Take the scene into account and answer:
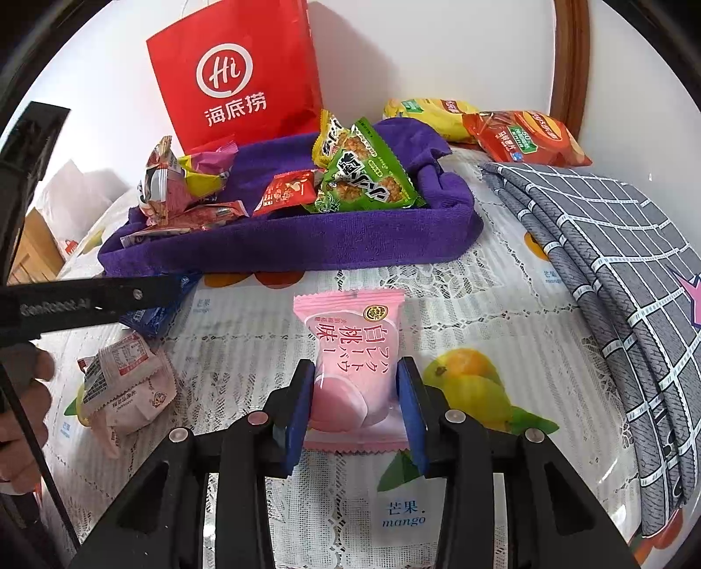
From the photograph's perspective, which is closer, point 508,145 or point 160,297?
point 160,297

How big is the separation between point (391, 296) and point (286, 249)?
0.073 meters

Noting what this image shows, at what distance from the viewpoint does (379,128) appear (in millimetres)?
280

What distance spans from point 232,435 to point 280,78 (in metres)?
0.380

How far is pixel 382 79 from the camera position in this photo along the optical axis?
34.5 cm

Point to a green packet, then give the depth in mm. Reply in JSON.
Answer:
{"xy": [368, 180], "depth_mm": 171}

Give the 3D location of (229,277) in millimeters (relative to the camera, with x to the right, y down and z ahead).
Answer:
(-91, -14, 178)

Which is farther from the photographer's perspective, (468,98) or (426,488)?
(468,98)

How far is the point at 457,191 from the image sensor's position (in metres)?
0.154

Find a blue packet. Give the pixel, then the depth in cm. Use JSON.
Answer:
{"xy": [151, 315], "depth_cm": 14.7}

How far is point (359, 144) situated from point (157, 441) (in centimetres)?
22.1

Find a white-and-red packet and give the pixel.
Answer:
[123, 372]

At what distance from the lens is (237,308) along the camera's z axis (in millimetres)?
160

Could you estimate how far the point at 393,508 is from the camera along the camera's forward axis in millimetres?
82

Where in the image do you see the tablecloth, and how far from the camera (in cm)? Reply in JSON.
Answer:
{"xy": [482, 315], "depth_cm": 13.9}

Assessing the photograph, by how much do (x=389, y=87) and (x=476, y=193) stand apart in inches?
11.78

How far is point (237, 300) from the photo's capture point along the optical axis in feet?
0.540

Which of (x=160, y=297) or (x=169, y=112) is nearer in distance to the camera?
(x=160, y=297)

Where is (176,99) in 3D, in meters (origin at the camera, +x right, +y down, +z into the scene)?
(-0.258, -0.286, 0.242)

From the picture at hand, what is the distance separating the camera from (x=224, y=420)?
0.368ft

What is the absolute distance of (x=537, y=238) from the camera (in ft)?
0.548

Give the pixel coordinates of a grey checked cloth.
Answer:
(614, 272)

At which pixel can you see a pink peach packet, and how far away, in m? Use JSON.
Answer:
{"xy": [355, 363], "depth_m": 0.108}
